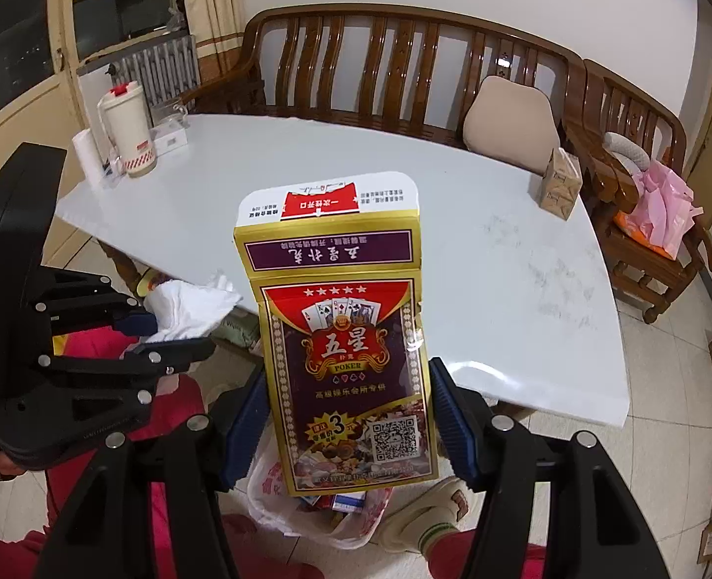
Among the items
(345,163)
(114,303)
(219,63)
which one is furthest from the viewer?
(219,63)

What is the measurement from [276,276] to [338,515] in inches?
24.65

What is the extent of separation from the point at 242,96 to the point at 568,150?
1.574 m

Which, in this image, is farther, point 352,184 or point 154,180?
point 154,180

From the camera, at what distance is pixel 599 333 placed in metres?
0.273

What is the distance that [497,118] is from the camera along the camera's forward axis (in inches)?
37.49

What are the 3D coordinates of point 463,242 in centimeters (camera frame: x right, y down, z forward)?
(13.3, -5.8, 35.7)

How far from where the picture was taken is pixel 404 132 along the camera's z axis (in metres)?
1.155

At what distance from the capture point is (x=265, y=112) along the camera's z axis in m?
1.347

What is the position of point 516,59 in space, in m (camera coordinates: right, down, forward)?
(0.722, -1.027, 0.922)

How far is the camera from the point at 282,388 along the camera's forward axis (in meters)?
0.102

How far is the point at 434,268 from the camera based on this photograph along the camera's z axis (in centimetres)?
32.8

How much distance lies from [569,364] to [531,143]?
3.420ft

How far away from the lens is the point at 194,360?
6.10 inches

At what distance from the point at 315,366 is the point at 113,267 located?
137.6 cm

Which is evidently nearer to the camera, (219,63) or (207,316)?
(207,316)

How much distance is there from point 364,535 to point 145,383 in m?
0.449

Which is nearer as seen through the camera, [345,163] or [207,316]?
[207,316]

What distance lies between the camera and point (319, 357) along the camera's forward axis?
104mm

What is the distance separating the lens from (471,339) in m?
0.273

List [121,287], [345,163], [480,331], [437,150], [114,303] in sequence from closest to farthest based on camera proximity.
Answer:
1. [114,303]
2. [480,331]
3. [345,163]
4. [437,150]
5. [121,287]

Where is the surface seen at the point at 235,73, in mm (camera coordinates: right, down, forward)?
(-589, -1060, 1127)
